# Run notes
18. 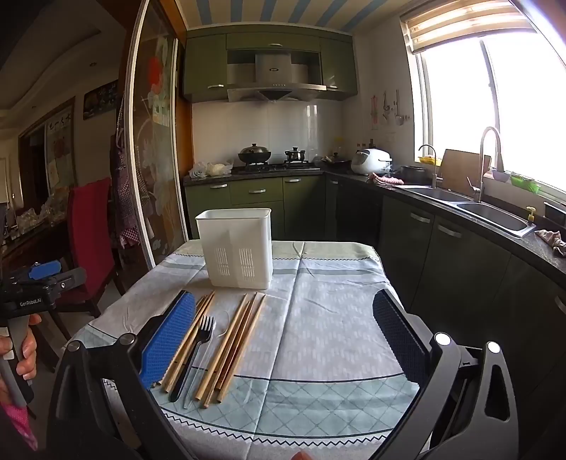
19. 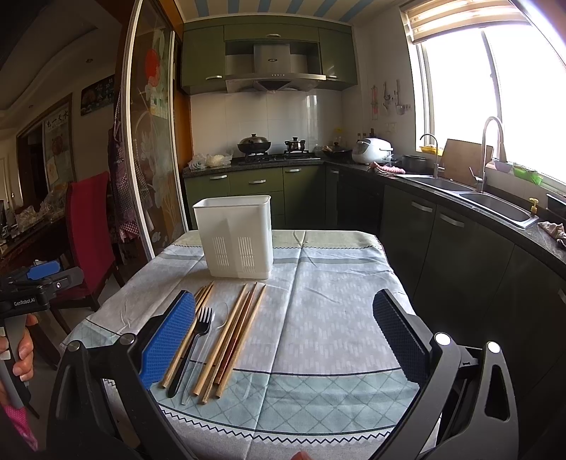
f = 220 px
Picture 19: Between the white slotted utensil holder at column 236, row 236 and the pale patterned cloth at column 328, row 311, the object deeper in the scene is the white slotted utensil holder.
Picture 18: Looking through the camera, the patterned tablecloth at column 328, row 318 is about three hundred fifty-six millimetres away.
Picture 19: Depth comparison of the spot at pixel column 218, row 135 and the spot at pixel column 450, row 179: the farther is the spot at pixel column 218, row 135.
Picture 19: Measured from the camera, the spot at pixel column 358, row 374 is two hundred twenty-five millimetres away.
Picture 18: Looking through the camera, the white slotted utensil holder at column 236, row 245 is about four hundred thirteen millimetres away.
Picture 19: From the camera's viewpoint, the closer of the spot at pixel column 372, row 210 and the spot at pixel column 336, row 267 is the spot at pixel column 336, row 267.
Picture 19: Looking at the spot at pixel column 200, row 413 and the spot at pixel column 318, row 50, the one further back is the spot at pixel column 318, row 50.
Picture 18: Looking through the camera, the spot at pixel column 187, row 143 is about one thousand nine hundred forty-eight millimetres away.
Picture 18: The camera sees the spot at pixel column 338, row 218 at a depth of one thousand seven hundred eighty-seven millimetres.
